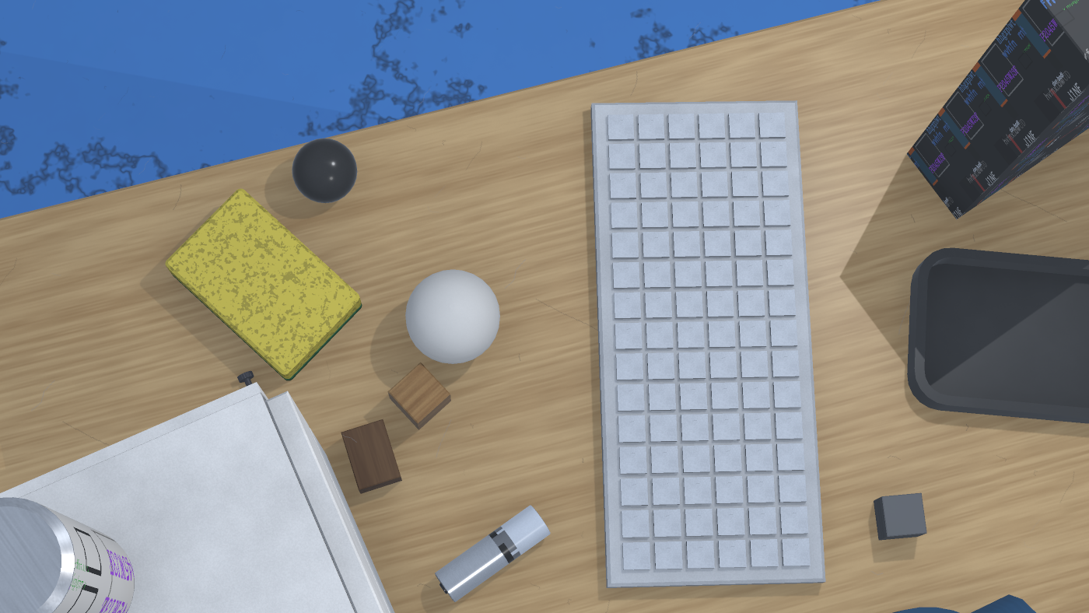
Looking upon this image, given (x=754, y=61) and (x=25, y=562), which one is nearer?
(x=25, y=562)

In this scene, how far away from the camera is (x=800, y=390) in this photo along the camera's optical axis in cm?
109.0

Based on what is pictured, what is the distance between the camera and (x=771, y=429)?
3.555 ft

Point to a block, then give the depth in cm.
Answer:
(371, 456), 106.6 cm

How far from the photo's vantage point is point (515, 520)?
1.06m

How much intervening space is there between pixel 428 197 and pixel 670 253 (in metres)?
0.16

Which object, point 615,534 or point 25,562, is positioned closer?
point 25,562

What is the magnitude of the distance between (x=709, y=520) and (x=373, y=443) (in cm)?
20.5

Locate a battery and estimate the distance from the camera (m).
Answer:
[492,553], 1.055 m

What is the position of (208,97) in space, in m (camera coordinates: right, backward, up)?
(-0.372, -1.982, 0.231)

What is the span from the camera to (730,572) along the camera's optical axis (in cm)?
106.4

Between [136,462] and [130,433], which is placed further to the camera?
[130,433]

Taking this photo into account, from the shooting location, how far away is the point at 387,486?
1.08 meters

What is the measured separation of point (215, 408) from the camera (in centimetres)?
84.9

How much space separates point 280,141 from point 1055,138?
1.10 metres

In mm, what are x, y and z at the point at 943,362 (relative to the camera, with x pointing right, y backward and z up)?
(246, -1108, -35)

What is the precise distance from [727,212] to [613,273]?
0.08 m

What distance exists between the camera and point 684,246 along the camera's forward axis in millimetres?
1104

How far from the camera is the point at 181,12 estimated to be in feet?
6.57
